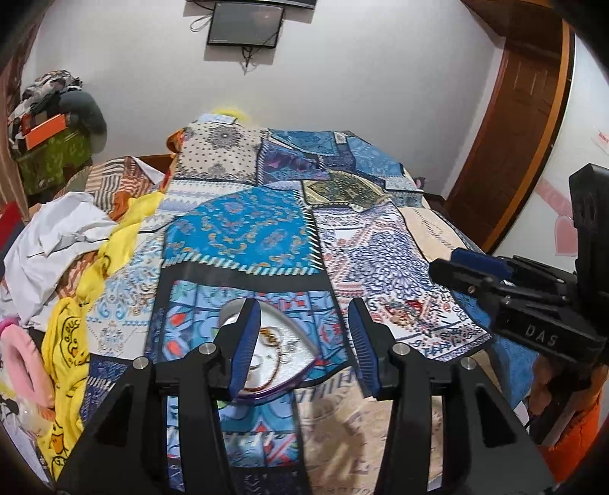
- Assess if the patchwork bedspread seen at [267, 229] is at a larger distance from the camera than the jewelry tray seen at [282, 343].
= yes
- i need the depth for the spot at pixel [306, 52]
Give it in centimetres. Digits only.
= 104.5
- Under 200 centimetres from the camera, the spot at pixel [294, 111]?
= yes
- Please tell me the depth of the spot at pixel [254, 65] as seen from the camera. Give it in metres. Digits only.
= 1.048
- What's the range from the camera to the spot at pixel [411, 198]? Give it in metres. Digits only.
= 0.661
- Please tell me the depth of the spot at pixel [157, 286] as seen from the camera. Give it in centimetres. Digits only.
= 24.4
